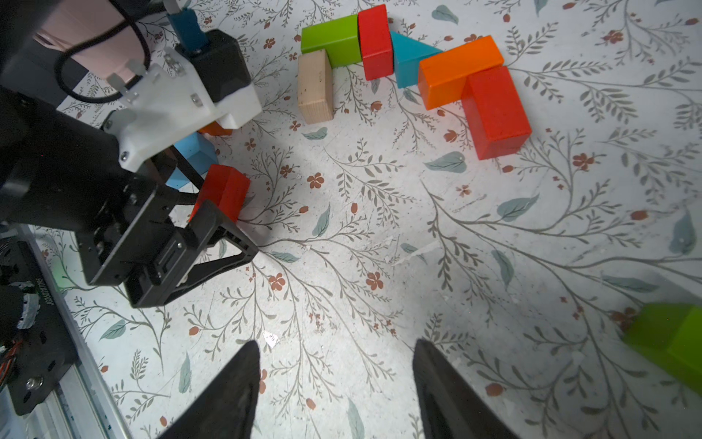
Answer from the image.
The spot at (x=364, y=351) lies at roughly 19.0 cm from the camera.
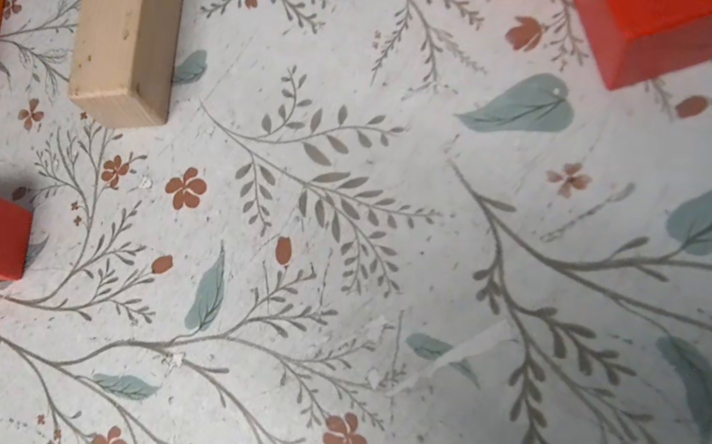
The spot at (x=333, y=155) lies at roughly 21.7 cm from the camera.
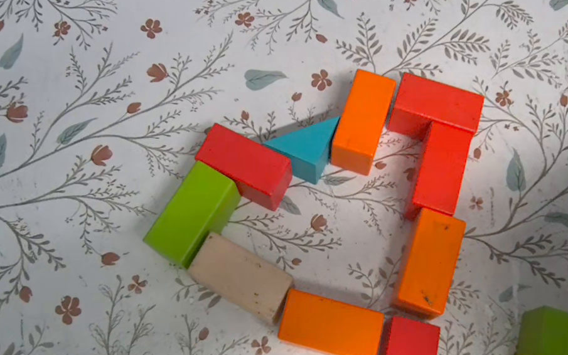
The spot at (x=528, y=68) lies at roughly 33.4 cm from the camera.
